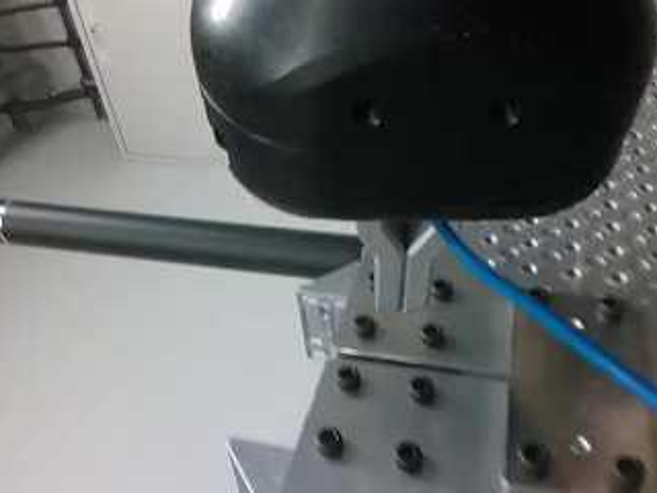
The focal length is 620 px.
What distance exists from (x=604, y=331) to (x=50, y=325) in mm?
1297

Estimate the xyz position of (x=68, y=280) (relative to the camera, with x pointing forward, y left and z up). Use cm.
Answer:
(144.7, 58.9, -7.8)

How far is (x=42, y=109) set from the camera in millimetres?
2047

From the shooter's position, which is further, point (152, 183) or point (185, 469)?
point (152, 183)

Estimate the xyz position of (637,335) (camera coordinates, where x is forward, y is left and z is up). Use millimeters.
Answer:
(256, -130, -37)

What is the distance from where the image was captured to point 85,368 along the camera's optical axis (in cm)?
123.5

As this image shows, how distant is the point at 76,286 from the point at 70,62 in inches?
33.88

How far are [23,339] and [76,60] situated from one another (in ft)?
3.24

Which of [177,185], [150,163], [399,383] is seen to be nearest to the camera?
[399,383]

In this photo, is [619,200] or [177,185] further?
[177,185]

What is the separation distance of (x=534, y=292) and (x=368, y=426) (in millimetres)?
99

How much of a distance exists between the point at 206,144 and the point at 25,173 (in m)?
0.54

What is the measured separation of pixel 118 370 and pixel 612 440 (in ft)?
3.75

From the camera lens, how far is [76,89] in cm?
198.7

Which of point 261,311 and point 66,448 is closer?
point 66,448

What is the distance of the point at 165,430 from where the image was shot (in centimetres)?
110.8

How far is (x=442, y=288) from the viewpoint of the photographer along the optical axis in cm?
28.4

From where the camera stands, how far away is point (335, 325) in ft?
1.05

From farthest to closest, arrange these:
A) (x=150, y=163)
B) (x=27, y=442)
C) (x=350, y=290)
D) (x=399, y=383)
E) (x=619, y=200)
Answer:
(x=150, y=163) > (x=27, y=442) > (x=619, y=200) > (x=350, y=290) > (x=399, y=383)

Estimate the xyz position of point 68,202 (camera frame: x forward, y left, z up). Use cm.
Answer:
(168.8, 68.4, 11.6)

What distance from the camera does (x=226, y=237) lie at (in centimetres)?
39.0

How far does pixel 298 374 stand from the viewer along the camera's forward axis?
45.96 inches

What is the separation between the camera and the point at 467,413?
0.23 meters
